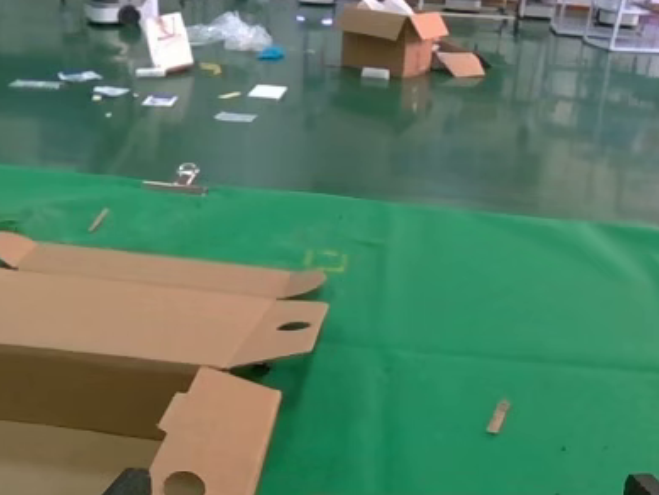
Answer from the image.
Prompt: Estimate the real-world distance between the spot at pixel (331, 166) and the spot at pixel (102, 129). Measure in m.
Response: 1.114m

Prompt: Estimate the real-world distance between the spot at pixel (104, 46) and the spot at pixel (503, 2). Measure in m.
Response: 3.174m

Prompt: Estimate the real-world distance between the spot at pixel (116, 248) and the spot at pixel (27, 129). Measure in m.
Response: 2.748m

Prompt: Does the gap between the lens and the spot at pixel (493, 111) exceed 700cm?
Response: no

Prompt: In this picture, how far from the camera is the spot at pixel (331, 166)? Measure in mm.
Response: 2858mm

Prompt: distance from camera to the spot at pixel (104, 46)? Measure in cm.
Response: 431.5cm

